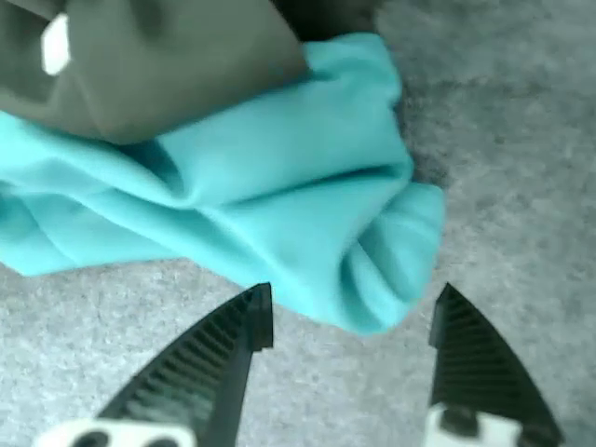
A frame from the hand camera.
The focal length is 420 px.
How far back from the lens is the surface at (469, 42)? 161mm
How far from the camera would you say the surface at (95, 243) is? 185mm
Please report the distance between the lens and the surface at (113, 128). 129mm
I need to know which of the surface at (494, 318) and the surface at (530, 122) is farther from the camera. The surface at (494, 318)
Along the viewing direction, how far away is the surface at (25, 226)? 183mm
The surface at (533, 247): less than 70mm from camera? No
